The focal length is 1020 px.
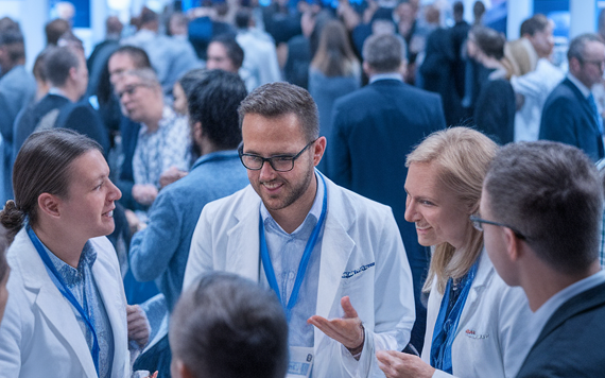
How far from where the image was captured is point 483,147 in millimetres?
2391

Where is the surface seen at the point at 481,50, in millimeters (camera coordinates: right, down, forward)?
(1285, -997, 7366)

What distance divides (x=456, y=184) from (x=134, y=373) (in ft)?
3.12

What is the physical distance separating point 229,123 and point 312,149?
838 mm

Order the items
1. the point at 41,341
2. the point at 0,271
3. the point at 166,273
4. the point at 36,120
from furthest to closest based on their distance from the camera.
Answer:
the point at 36,120 > the point at 166,273 > the point at 41,341 > the point at 0,271

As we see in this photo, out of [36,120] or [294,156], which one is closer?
[294,156]

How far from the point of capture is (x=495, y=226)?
5.37 feet

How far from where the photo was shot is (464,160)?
7.71ft

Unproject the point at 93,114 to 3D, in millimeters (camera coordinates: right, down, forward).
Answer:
(-1005, -361, 4859)

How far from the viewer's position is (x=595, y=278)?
5.20 ft

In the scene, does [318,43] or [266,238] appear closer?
[266,238]

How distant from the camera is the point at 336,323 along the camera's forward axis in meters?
2.41

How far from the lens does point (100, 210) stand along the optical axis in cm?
230

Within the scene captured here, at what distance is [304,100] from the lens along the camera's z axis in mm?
2634

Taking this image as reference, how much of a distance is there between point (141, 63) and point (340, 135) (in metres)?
1.27

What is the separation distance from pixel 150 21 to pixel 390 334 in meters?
6.85

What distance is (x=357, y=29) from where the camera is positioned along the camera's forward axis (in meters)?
12.0

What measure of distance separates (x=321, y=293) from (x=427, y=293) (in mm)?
341

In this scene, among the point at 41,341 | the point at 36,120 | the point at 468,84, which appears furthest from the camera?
the point at 468,84

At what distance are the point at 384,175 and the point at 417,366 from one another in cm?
279

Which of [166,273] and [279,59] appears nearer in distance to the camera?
[166,273]

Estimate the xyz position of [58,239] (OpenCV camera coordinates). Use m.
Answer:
(-0.56, 0.11, 2.29)

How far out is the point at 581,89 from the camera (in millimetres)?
5613
